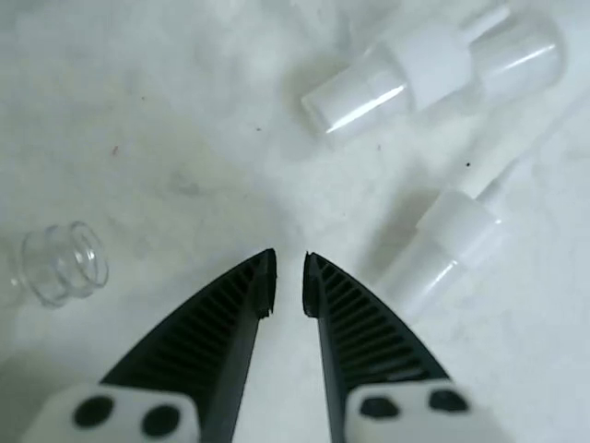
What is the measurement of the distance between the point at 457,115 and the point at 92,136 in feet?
0.380

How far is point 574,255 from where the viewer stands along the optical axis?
15.6cm

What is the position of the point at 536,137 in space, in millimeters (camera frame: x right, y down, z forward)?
(80, -29, 145)

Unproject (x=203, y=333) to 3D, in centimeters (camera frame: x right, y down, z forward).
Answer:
(-2.3, 2.5, 9.4)

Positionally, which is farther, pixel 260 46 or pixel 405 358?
pixel 260 46

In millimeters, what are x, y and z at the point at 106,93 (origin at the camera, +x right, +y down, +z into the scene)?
(-58, -38, 123)

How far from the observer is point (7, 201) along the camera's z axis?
0.125m

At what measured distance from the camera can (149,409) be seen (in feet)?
0.225

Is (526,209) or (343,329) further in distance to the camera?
(526,209)

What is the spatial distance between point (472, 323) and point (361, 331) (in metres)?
0.079

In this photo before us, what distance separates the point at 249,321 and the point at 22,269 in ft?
0.250

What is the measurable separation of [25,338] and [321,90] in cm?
12.2

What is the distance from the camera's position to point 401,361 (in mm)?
88

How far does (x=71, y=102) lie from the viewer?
12.2cm

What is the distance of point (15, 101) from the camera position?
0.395 feet

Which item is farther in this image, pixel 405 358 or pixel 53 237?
pixel 53 237

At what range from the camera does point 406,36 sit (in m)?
0.111

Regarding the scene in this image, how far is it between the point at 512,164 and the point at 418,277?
0.175 feet

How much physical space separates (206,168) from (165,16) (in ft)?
0.147

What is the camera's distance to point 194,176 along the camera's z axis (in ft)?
0.431

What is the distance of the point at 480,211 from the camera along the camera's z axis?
0.417 feet
